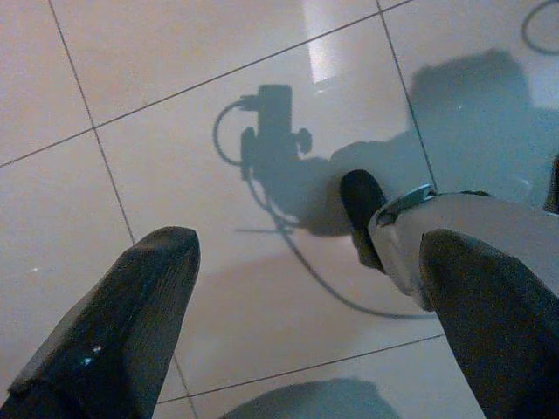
- In terms of depth, which comes first from the camera: point (181, 371) or point (499, 390)? Reply in plain English.
- Of point (181, 371) and point (499, 390), the shallower in depth is point (499, 390).
- Quick one: depth of point (410, 84) (centimeters)? Reply in plain English.
- The camera is separated from point (410, 84) by 57.5 cm.
- From the viewpoint of this shot, is point (274, 373) under 100 cm away? (Y/N)
- Y
- distance camera point (228, 17)
(in centimeters) Reply in plain English.
- The camera's distance to point (228, 17) comes out to 59.5 cm.
